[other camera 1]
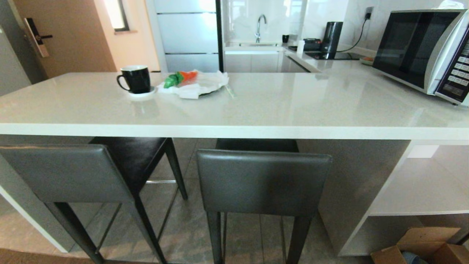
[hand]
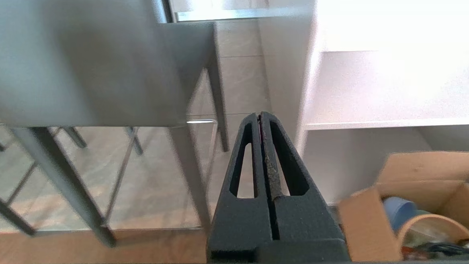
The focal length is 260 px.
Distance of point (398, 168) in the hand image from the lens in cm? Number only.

64.8

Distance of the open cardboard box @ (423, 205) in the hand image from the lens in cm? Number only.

76.1

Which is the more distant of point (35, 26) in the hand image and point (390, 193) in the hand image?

point (390, 193) in the hand image

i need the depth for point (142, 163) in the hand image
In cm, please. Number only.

108.5

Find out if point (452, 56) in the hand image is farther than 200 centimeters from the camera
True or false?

False.

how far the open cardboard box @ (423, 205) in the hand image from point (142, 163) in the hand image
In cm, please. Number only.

101.6

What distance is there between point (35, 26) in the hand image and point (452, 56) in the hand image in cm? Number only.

95.2

